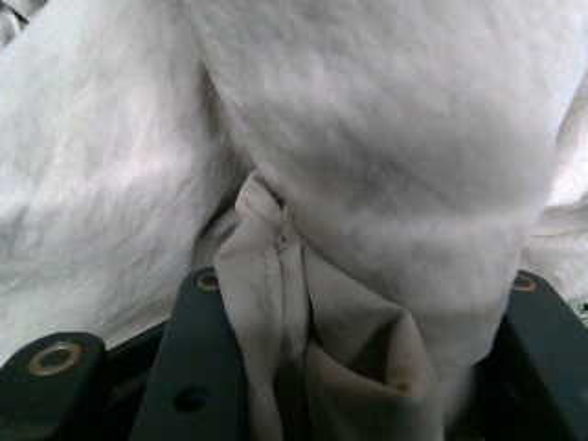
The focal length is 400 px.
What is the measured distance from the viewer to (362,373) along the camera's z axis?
6.6 centimetres

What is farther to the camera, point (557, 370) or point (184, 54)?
point (184, 54)

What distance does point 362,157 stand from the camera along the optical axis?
63mm

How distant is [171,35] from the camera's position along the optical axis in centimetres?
9.4

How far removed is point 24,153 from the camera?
0.098 meters

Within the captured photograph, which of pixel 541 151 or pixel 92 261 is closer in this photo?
pixel 541 151

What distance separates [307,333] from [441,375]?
23 millimetres

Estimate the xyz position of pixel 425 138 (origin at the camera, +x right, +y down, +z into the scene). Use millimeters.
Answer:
(19, -12, 58)

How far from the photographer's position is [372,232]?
0.065m

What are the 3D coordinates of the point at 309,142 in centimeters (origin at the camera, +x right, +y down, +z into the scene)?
(0.3, -1.3, 6.7)

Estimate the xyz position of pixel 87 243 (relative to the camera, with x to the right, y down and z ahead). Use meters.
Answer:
(-0.051, 0.006, 0.101)

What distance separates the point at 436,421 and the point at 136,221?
80 millimetres

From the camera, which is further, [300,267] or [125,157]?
[125,157]

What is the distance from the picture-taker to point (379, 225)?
65 mm

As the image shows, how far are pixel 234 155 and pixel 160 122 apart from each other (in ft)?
0.063

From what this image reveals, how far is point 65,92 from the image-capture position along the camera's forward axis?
9.8 cm

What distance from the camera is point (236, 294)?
0.069 metres

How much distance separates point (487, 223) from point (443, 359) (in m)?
0.023

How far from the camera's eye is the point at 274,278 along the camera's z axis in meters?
0.071

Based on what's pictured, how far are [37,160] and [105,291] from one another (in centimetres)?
3.6
